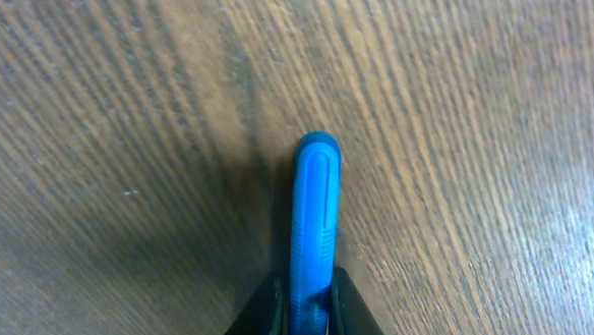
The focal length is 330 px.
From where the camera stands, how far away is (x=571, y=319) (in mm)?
99

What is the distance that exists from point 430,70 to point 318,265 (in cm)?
5.1

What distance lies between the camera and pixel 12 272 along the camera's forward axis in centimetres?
10.5

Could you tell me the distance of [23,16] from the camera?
73 millimetres

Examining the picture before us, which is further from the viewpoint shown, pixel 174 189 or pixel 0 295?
pixel 0 295

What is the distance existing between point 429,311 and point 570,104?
0.068 m

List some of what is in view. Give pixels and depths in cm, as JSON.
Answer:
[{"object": "slim blue handle", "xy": [314, 212], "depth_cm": 7.6}]

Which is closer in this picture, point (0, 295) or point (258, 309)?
point (258, 309)

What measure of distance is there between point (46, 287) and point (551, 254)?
154mm

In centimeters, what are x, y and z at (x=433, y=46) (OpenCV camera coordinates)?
(2.9, -2.6, 7.0)

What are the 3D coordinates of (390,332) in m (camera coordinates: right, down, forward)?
(0.030, 0.053, 0.106)

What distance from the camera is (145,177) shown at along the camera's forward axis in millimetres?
88

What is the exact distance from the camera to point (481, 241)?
0.090 metres

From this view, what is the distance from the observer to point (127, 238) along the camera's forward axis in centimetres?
9.6

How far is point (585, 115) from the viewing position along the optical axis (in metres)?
0.075

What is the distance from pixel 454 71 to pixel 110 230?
10.0 centimetres

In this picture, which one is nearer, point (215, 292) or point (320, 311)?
point (320, 311)

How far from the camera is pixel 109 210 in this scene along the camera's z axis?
93 mm
